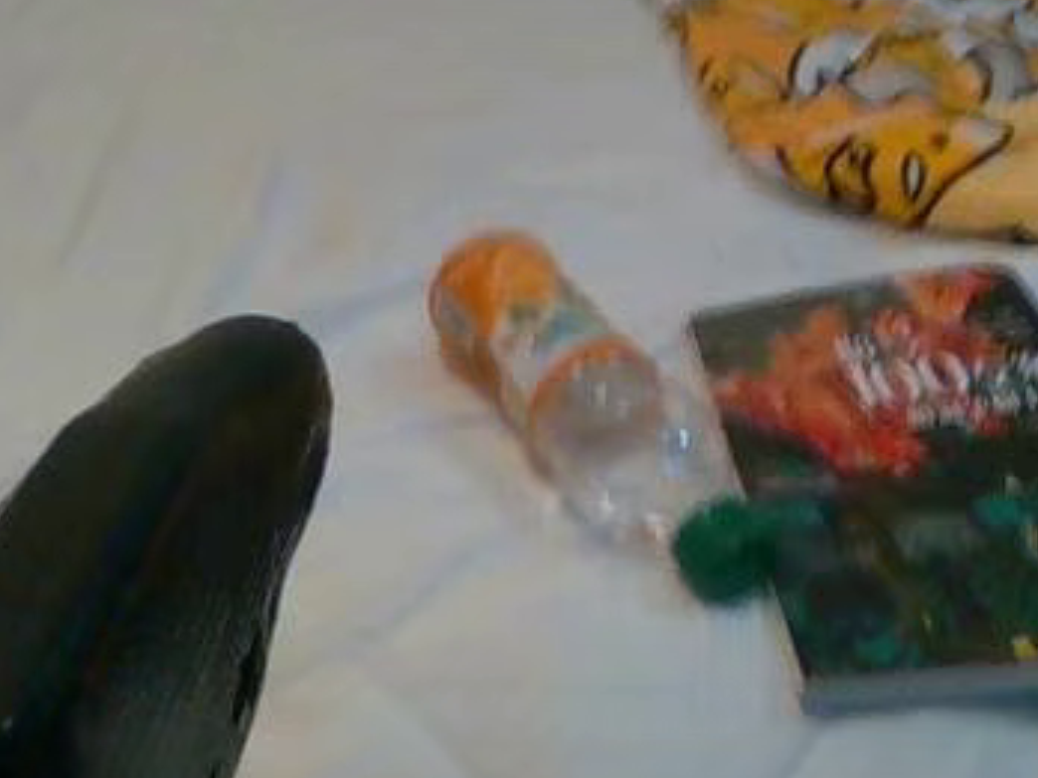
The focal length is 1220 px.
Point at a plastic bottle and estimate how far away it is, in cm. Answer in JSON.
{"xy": [621, 436], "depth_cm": 43.0}
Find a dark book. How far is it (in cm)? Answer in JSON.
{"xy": [887, 403], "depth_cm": 45.8}
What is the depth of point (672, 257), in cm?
59.6
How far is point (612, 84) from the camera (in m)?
0.826
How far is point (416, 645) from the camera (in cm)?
37.5
